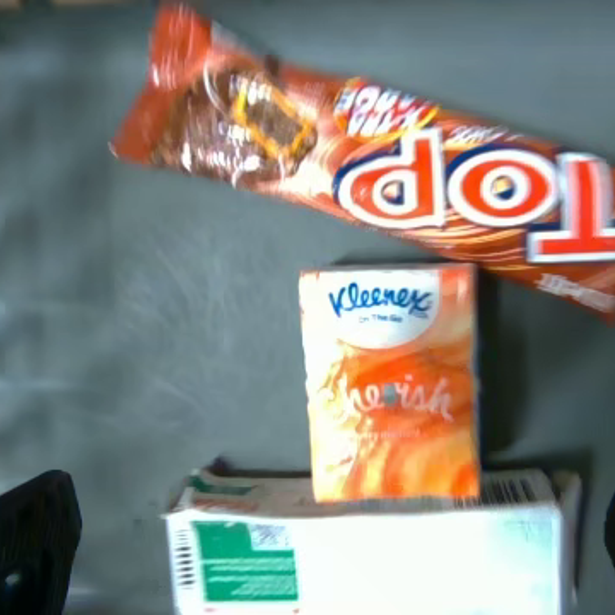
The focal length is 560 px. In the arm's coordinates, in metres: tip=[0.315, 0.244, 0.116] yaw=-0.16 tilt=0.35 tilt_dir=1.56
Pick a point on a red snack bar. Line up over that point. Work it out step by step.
Red snack bar: at (345, 146)
Going straight down, the gripper lands at: (346, 393)
Error right in the picture: about -0.001 m
Error up in the picture: about 0.075 m
Picture right, in the arm's axes = (cos(yaw), sin(yaw)) = (cos(-0.16), sin(-0.16)) = (0.987, -0.159)
Picture up, in the arm's axes = (-sin(yaw), cos(yaw)) = (0.159, 0.987)
Move = error right * picture right + error up * picture up = -0.001 * (0.987, -0.159) + 0.075 * (0.159, 0.987) = (0.011, 0.074) m
New position = tip + move = (0.315, 0.244) + (0.011, 0.074) = (0.326, 0.318) m
Distance to move = sqrt(0.011^2 + 0.074^2) = 0.075 m
Already lined up (within 0.02 m)? 0.075 >= 0.02, so no
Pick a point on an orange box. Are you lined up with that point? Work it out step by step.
Orange box: at (388, 316)
Going straight down, the gripper lands at: (346, 393)
Error right in the picture: about 0.012 m
Error up in the picture: about 0.023 m
Picture right, in the arm's axes = (cos(yaw), sin(yaw)) = (cos(-0.16), sin(-0.16)) = (0.987, -0.159)
Picture up, in the arm's axes = (-sin(yaw), cos(yaw)) = (0.159, 0.987)
Move = error right * picture right + error up * picture up = 0.012 * (0.987, -0.159) + 0.023 * (0.159, 0.987) = (0.016, 0.021) m
New position = tip + move = (0.315, 0.244) + (0.016, 0.021) = (0.331, 0.265) m
Distance to move = sqrt(0.016^2 + 0.021^2) = 0.026 m
Lined up (within 0.02 m)? 0.026 >= 0.02, so no
